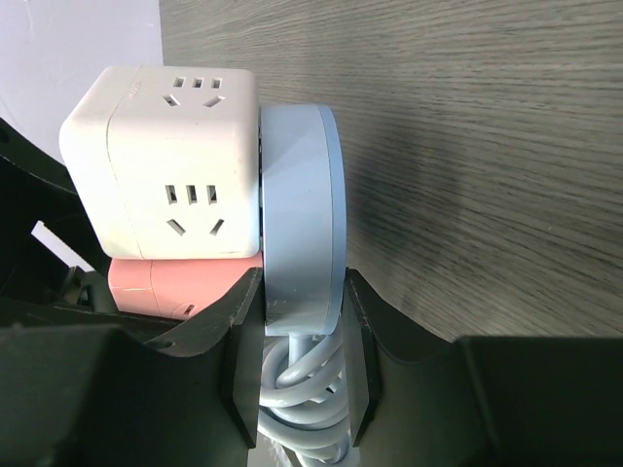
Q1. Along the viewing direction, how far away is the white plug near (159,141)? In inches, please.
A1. 4.2 in.

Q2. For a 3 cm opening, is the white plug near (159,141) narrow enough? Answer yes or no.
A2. No.

